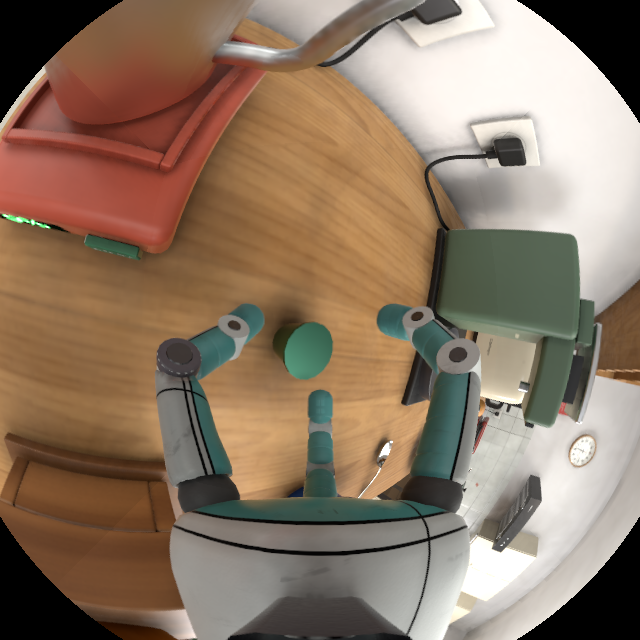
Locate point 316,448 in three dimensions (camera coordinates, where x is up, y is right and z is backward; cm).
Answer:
(-7.1, -0.2, -11.1)

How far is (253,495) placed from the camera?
0.510ft

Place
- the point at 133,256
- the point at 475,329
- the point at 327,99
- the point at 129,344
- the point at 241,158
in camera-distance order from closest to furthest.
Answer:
the point at 133,256 → the point at 129,344 → the point at 241,158 → the point at 327,99 → the point at 475,329

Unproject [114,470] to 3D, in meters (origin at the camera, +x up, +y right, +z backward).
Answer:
(-0.093, -0.127, -0.075)

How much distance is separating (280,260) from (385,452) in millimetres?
294

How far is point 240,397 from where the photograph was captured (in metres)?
0.140

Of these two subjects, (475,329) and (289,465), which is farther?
(475,329)

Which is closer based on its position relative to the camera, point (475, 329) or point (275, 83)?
point (275, 83)

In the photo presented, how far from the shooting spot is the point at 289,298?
0.153m

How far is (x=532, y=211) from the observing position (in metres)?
0.242

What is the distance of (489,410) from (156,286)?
2.380 meters

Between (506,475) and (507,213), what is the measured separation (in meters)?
2.336

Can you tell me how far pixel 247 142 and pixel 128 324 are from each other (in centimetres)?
13.2

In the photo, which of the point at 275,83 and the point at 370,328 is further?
the point at 370,328

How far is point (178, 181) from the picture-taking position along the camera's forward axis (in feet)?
0.213

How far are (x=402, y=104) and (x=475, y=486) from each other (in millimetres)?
2670

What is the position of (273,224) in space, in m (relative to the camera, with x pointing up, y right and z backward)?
(0.062, -0.030, -0.136)

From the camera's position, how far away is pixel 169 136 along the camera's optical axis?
56 millimetres

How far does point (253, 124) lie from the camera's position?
109mm

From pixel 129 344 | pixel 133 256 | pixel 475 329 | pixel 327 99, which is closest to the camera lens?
pixel 133 256

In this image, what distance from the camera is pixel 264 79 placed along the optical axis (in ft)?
0.328

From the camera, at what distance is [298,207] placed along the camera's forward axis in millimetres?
144

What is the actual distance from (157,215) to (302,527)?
0.324ft
